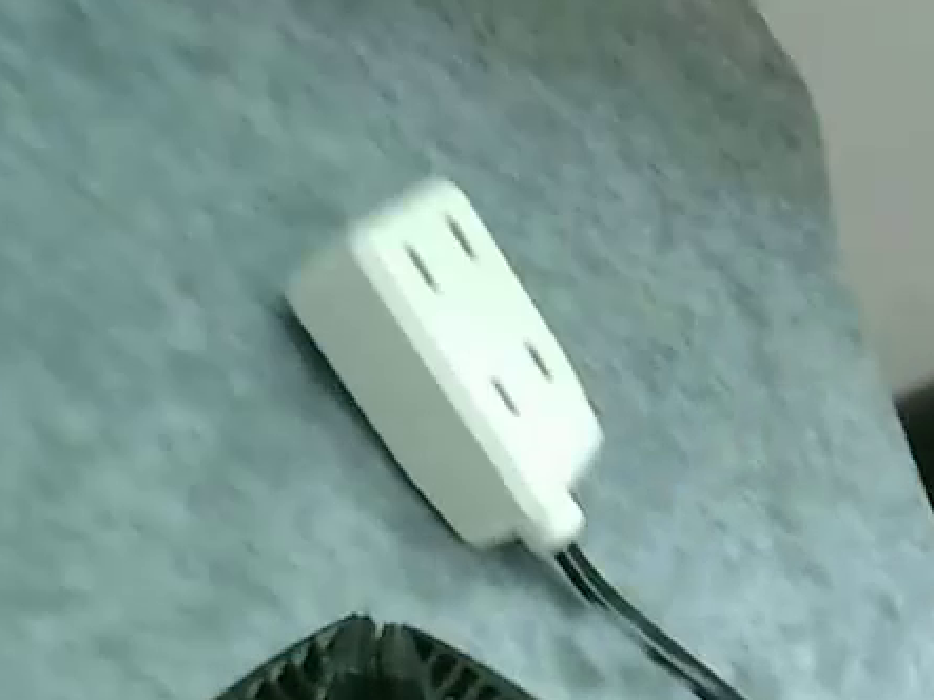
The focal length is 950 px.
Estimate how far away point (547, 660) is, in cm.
16.3
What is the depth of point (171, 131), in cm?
15.2
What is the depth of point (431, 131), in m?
0.19
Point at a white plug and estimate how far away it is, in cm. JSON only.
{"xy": [416, 304], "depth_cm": 14.2}
